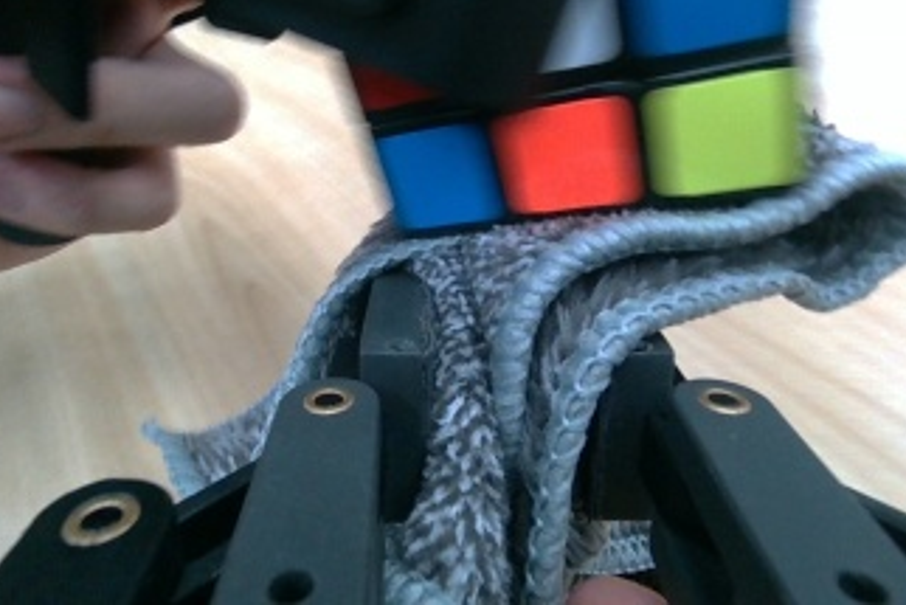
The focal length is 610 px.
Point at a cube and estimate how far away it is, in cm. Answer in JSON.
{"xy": [578, 142], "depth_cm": 7.8}
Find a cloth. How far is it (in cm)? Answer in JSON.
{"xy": [634, 282], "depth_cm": 7.4}
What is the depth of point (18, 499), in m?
0.186
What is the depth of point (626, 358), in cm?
7.2
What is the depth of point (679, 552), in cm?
6.4
